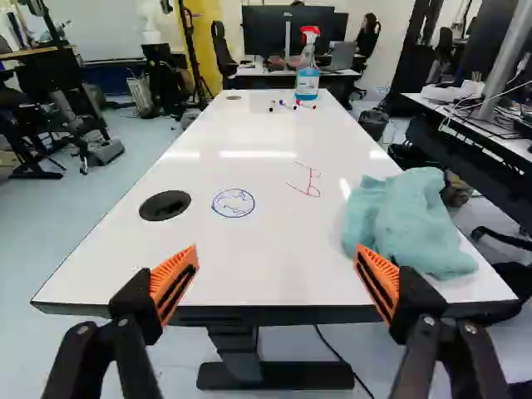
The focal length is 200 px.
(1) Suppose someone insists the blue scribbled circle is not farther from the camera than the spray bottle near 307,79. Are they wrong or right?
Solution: Right.
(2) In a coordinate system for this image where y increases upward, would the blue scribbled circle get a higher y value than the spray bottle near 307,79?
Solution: No.
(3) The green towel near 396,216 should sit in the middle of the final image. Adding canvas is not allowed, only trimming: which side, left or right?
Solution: Left.
